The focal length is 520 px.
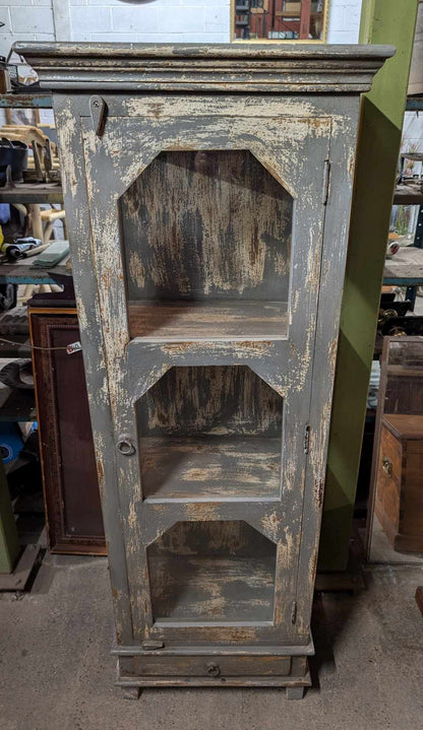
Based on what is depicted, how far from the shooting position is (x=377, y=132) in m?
1.58

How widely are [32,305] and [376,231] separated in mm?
1265

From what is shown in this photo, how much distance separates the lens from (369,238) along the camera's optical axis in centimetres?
169

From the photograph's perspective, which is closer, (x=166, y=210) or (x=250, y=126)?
(x=250, y=126)

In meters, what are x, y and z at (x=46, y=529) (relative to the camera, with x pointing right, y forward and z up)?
(-0.72, 2.28, -0.72)

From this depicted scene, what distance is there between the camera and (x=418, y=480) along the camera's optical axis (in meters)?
2.18

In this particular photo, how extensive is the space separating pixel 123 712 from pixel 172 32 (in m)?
3.40

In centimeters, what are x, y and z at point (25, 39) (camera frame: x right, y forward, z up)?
(-124, 349, 219)

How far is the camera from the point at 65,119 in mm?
1096

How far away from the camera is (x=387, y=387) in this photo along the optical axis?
6.89 ft

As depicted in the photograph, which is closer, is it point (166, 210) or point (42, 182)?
point (166, 210)

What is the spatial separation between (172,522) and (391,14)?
155 centimetres

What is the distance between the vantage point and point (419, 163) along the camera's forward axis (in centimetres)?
480

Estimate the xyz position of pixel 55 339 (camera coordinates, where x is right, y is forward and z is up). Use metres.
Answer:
(-0.60, 2.00, 0.10)

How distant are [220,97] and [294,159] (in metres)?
0.20

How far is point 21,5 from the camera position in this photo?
11.5 ft

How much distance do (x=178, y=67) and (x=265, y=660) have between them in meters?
1.70

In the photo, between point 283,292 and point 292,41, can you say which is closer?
point 283,292

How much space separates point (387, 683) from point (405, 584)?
1.57ft

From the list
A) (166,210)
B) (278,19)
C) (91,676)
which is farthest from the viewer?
(278,19)

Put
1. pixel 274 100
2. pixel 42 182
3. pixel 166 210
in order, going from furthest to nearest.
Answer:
1. pixel 42 182
2. pixel 166 210
3. pixel 274 100

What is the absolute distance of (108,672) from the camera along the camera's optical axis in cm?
183

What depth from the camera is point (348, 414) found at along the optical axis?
192cm
